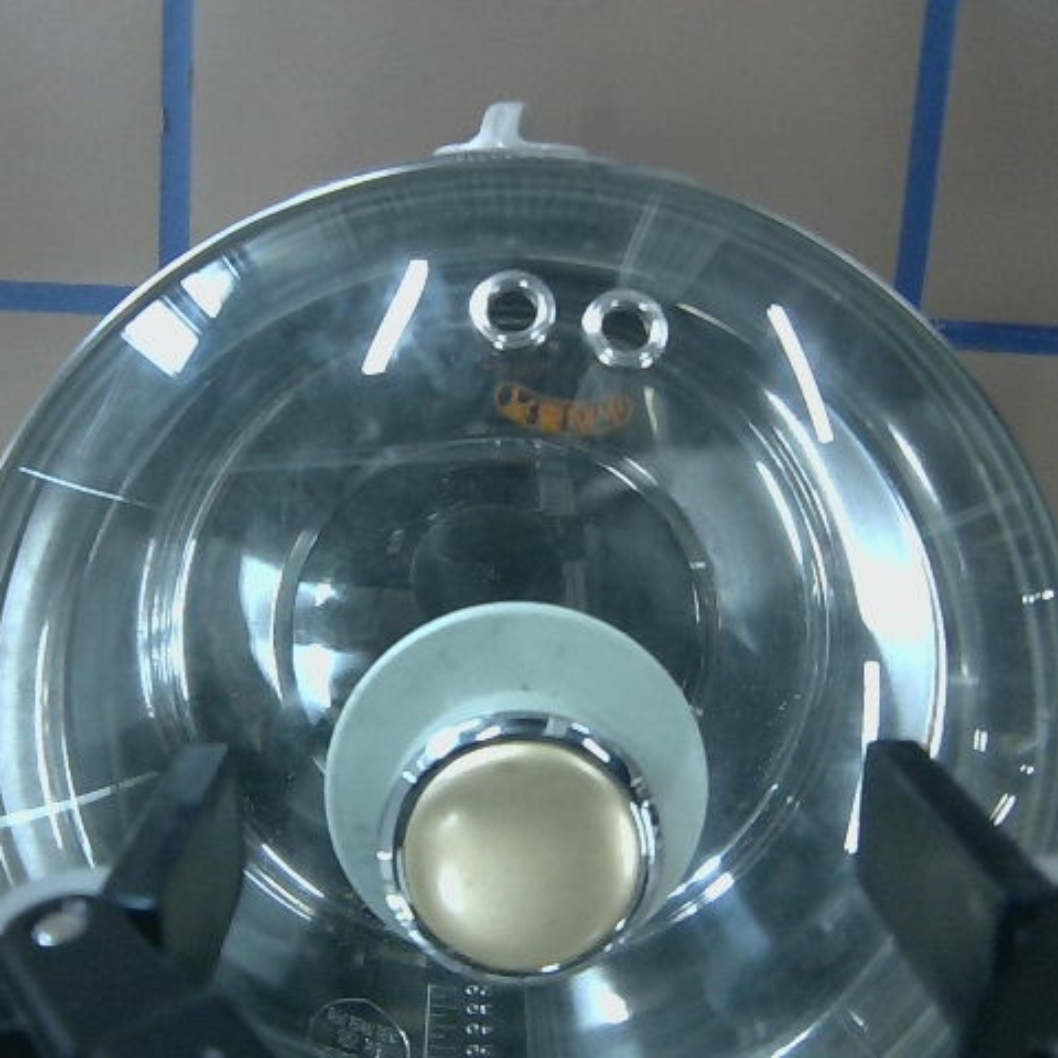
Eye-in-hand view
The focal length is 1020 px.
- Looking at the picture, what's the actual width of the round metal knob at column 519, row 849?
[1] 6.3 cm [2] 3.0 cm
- [2]
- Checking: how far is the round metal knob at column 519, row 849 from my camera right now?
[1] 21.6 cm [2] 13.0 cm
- [2]
